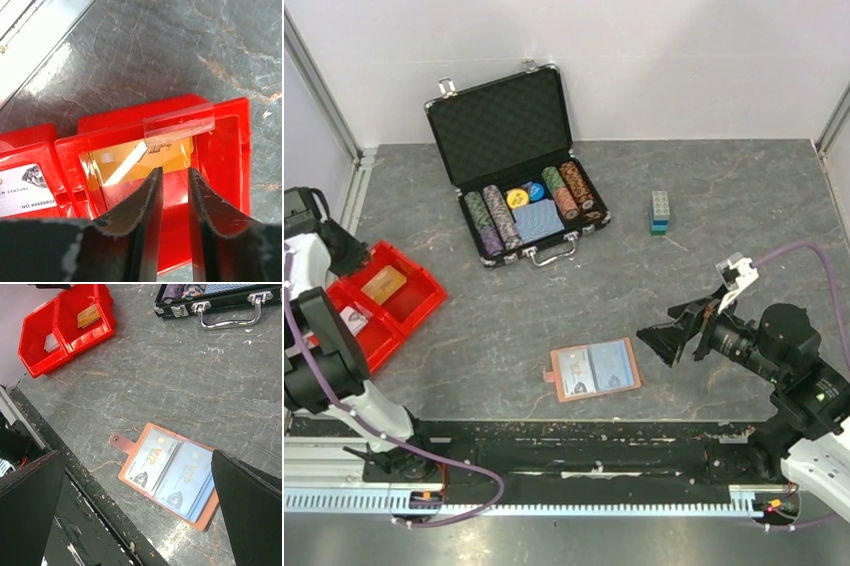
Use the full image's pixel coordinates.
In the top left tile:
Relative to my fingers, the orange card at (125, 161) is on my left.
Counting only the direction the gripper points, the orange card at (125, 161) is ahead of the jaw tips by 0.046 m.
